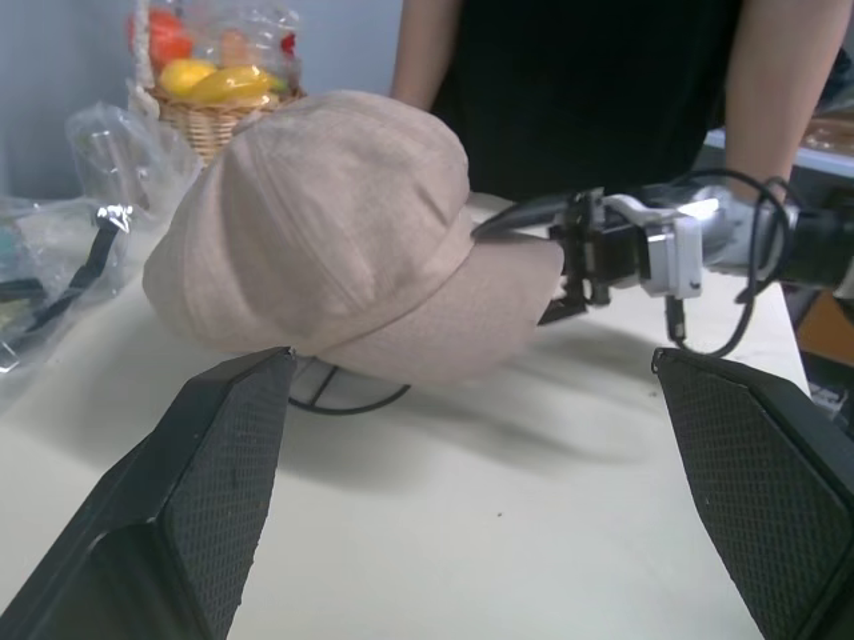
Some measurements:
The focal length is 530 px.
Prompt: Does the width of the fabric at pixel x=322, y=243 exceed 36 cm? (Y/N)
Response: N

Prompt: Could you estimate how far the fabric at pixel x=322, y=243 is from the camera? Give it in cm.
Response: 24.5 cm, roughly.

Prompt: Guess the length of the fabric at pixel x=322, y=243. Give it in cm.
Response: I make the fabric at pixel x=322, y=243 about 20.7 cm.

